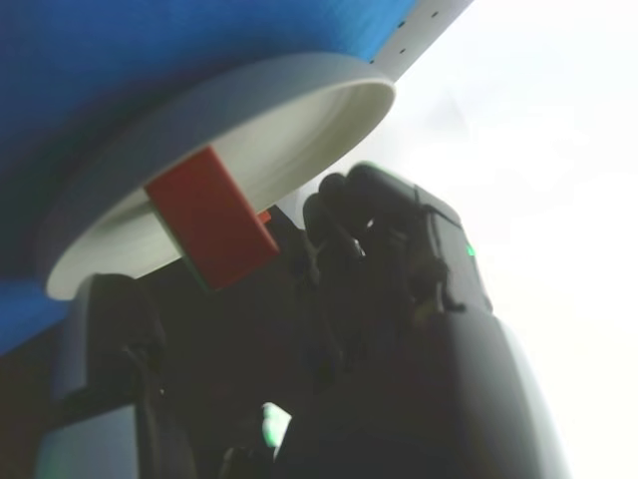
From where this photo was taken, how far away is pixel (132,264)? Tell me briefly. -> Pixel (132,264) sits 212 millimetres from the camera.
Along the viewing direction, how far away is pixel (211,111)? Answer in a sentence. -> The distance from the camera to pixel (211,111) comes out to 100 millimetres.
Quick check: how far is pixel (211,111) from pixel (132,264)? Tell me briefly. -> The Euclidean distance from pixel (211,111) to pixel (132,264) measures 156 millimetres.
